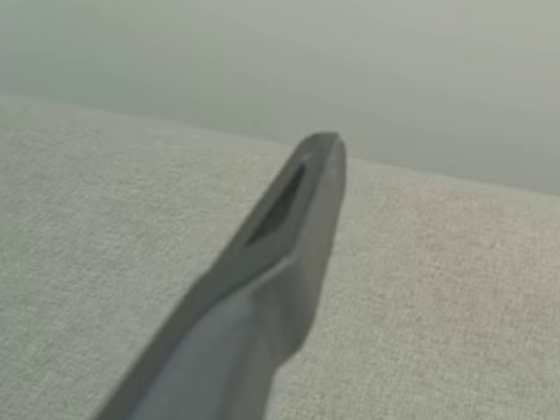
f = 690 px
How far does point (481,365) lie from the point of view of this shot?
343 mm
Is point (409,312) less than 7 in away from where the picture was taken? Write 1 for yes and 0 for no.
0
